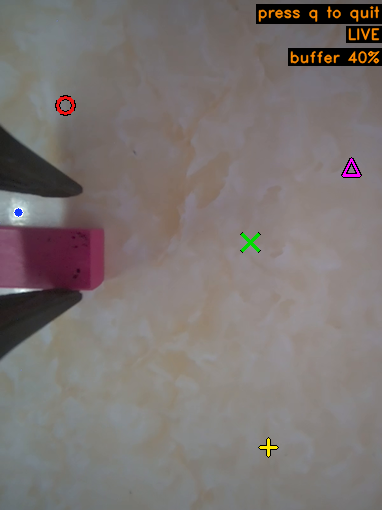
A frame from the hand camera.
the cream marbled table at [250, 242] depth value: 109 mm
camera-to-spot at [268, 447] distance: 124 mm
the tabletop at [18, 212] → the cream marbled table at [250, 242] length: 110 mm
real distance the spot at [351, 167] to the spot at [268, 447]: 155 mm
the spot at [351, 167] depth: 104 mm
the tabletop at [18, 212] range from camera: 107 mm
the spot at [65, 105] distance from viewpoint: 100 mm
